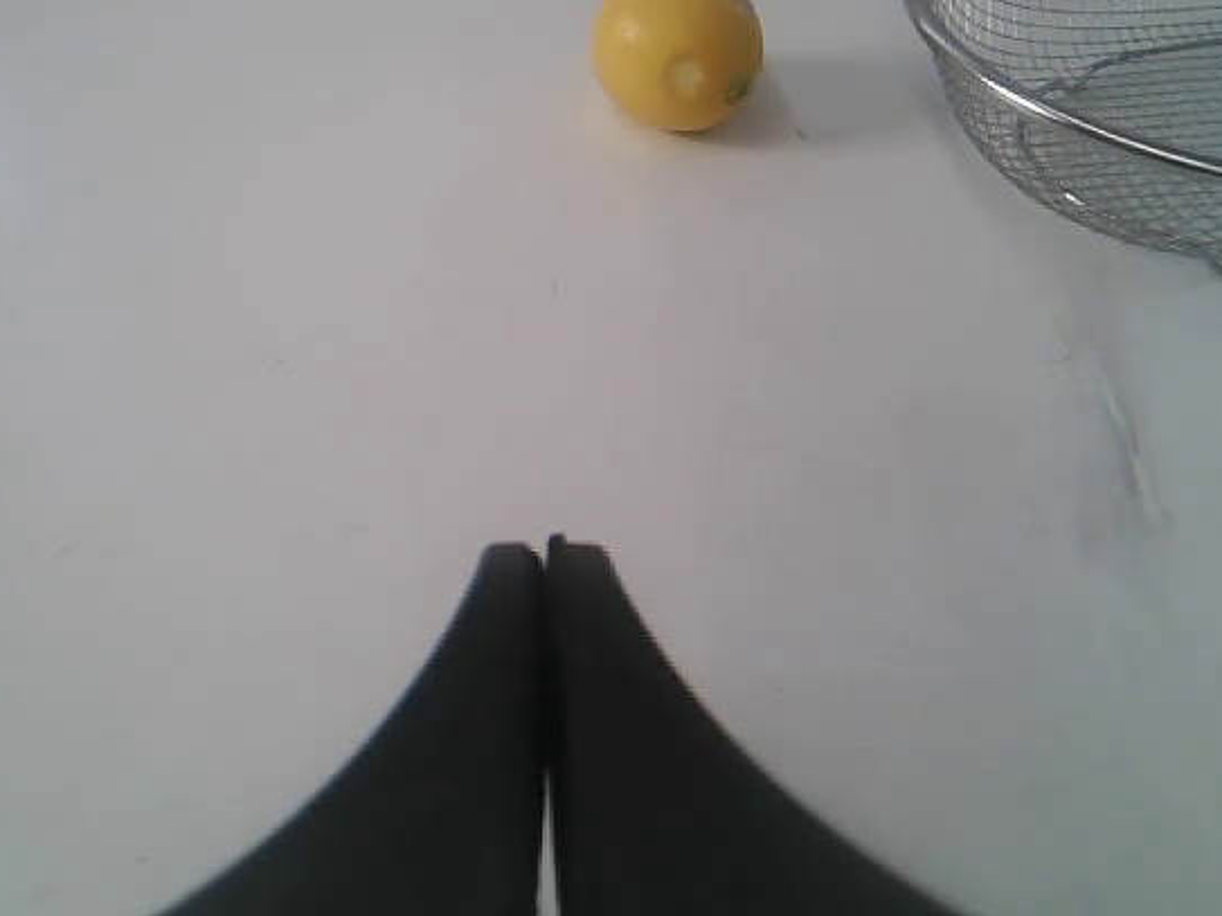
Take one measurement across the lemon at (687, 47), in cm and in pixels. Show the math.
Actual span ≈ 5.7 cm
Edges: (592, 47), (761, 47)
Span in the image = 761 - 592 = 169 px
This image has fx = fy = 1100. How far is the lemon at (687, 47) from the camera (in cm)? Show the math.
Distance = focal length × actual span / span in the image = 1100 × 5.7 / 169 = 37.1 cm
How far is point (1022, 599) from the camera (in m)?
0.264
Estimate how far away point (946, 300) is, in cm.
34.2
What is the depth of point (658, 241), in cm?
36.7
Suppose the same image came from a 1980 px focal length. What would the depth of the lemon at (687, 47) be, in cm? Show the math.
Distance = focal length × actual span / span in the image = 1980 × 5.7 / 169 = 66.8 cm
